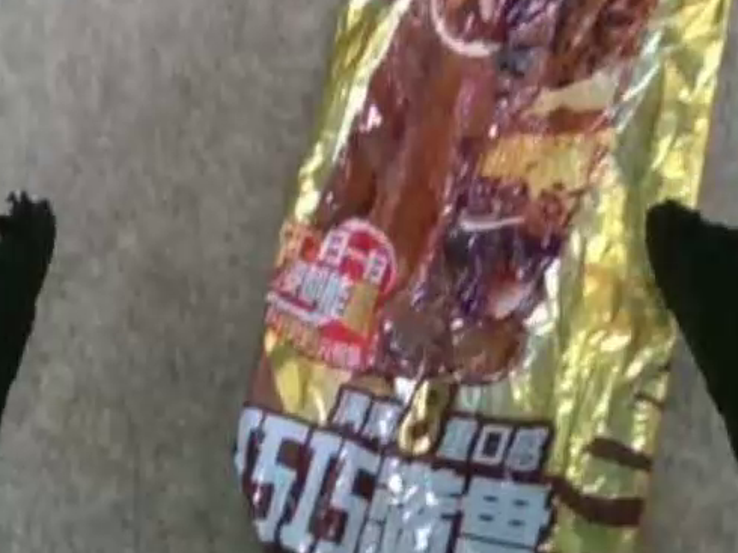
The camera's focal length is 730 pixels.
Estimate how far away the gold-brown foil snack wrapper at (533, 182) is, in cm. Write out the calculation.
Actual size ~ 6.3 cm
Endpoints: (314, 142), (654, 204)
Apparent size = sqrt((654 - 314)**2 + (204 - 142)**2) = 346 px
Distance from the camera = focal length * actual size / apparent size = 730 * 6.3 / 346 = 13.3 cm
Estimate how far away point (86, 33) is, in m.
0.166
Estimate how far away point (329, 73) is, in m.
0.153
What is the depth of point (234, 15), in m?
0.163
